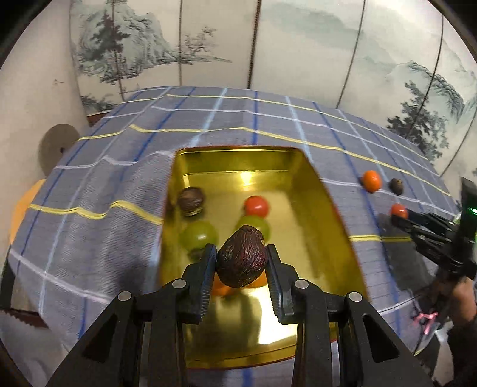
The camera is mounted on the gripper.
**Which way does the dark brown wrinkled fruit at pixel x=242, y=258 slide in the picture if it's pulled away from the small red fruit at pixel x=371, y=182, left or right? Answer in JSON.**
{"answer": "left"}

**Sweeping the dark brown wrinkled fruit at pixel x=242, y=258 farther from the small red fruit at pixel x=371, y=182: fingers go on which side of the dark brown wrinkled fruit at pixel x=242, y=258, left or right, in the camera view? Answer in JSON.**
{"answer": "right"}

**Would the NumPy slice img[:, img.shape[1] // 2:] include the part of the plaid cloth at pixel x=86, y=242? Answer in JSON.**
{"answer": "no"}

